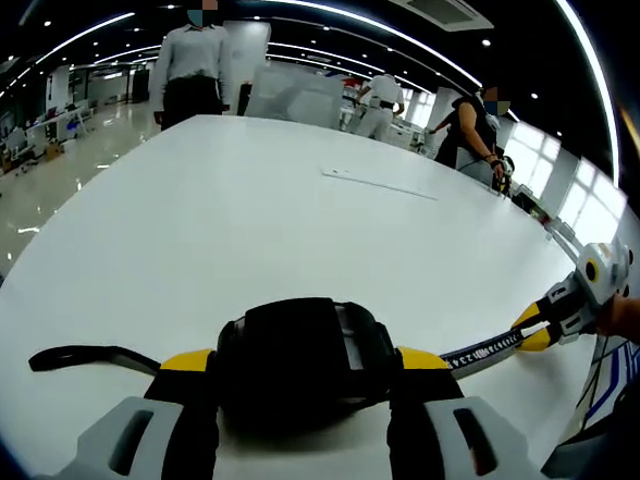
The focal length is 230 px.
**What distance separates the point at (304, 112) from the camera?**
Approximately 99.3 cm.

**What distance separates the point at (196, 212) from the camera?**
Approximately 26.2 cm.

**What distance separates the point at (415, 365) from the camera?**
Approximately 8.1 cm.

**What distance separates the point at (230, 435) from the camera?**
Approximately 9.2 cm.

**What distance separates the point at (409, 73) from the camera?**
Approximately 471.9 cm.

